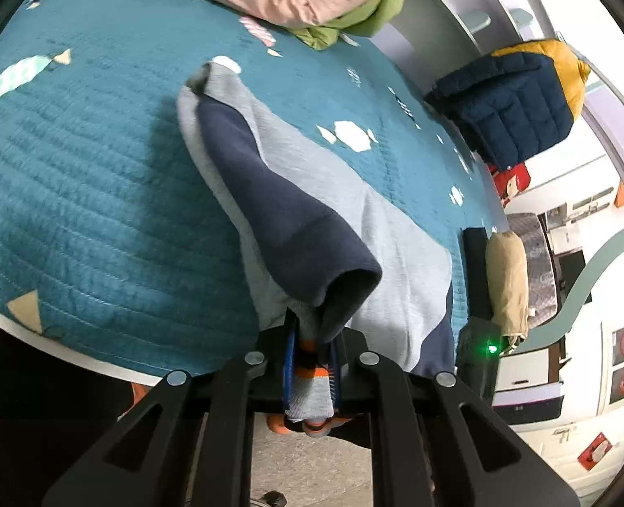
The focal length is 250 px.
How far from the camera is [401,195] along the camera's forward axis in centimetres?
42.2

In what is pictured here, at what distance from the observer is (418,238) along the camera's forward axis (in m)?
0.34

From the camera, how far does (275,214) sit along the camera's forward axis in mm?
107

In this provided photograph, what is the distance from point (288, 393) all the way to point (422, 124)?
89.9 cm

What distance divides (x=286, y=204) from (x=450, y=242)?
52.6 centimetres

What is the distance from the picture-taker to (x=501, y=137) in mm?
792

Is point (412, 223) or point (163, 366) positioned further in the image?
point (412, 223)

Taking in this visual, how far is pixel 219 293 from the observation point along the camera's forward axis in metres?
0.18

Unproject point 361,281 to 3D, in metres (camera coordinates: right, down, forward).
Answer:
(0.018, 0.010, 0.092)

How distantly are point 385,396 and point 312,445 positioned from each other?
763 mm

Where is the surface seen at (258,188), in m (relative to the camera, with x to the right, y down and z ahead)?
(-0.024, -0.030, 0.112)

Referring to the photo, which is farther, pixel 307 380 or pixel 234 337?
pixel 234 337

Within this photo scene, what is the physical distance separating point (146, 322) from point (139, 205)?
85 millimetres

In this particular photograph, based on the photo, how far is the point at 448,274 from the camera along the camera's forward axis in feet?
1.19

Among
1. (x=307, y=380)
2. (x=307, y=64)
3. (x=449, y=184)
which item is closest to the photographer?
(x=307, y=380)

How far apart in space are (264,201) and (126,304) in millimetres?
120

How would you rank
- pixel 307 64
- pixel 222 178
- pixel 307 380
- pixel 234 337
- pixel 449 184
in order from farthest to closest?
pixel 449 184 > pixel 307 64 > pixel 234 337 > pixel 222 178 > pixel 307 380

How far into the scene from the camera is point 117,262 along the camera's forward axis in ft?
0.45

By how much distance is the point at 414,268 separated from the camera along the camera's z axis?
307 mm

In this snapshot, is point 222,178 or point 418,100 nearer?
point 222,178

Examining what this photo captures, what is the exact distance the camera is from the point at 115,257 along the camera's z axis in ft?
0.45

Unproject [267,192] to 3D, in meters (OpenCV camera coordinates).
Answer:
(-0.020, -0.028, 0.112)

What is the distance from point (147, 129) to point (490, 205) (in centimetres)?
148.4
